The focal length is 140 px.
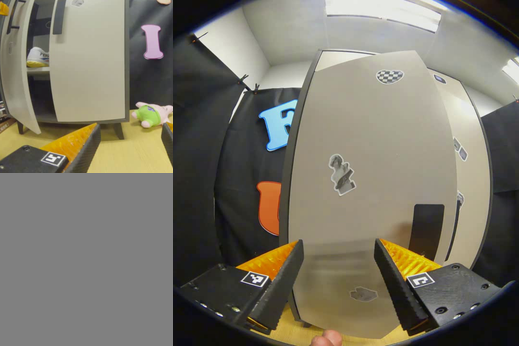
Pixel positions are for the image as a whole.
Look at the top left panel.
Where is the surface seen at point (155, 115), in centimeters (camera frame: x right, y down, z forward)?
(27.2, 14.3, 47.3)

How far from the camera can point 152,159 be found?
0.319 meters

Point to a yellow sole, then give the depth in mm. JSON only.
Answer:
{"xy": [36, 64], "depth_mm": 384}

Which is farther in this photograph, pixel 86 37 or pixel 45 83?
pixel 45 83

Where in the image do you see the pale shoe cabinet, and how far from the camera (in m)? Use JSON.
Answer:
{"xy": [88, 46], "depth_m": 0.358}

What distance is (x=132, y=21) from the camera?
698 millimetres

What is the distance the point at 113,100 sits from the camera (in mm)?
397

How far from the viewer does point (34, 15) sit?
1.799ft

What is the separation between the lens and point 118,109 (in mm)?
404

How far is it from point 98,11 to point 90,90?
267 millimetres

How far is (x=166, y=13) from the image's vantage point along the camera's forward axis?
641 millimetres

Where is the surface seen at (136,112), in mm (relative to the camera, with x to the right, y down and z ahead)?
(219, 135, 553)

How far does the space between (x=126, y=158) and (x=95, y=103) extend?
224 mm

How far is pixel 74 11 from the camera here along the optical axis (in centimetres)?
33.0

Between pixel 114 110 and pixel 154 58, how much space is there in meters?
0.528

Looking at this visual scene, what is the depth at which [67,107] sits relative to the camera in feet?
1.352

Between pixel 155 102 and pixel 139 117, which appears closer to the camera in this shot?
pixel 139 117

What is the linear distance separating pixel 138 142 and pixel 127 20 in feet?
1.558
